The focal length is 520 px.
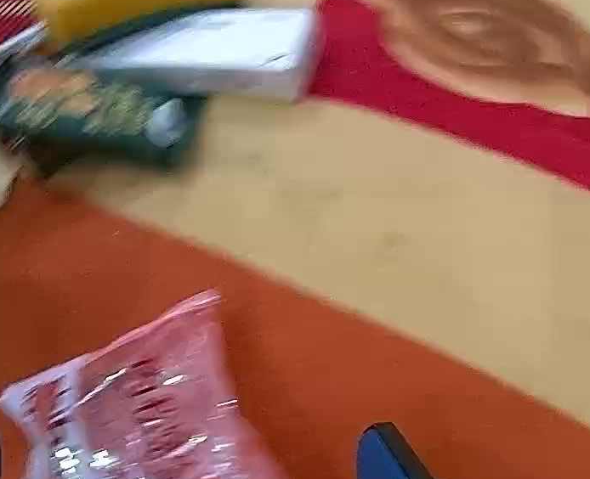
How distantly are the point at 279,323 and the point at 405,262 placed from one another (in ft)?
0.147

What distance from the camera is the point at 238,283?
16.8cm

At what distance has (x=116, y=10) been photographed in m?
0.210

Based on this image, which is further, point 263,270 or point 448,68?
point 448,68

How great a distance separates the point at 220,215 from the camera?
0.185 metres

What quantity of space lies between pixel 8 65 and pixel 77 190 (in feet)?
0.224

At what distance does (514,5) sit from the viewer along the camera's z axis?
0.237 m

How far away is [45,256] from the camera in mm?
185

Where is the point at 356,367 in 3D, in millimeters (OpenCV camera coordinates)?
(19, 36, 149)

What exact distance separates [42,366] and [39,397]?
31 mm

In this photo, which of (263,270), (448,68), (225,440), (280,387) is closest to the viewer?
(225,440)

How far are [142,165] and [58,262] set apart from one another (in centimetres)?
5.2

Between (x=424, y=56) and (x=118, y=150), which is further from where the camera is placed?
(x=424, y=56)

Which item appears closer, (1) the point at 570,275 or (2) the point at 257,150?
(1) the point at 570,275

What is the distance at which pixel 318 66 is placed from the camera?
0.734ft

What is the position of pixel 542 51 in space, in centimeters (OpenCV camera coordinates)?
(12.0, -8.8, 21.6)

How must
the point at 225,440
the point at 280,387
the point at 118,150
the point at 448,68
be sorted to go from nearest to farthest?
the point at 225,440, the point at 280,387, the point at 118,150, the point at 448,68

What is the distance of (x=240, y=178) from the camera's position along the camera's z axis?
0.193 meters

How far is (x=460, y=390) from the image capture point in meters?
0.142

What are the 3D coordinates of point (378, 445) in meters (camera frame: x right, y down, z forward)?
(0.020, 0.043, 0.106)

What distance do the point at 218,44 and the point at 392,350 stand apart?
0.142 m

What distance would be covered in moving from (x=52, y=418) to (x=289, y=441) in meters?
0.067

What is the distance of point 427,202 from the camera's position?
0.584 ft
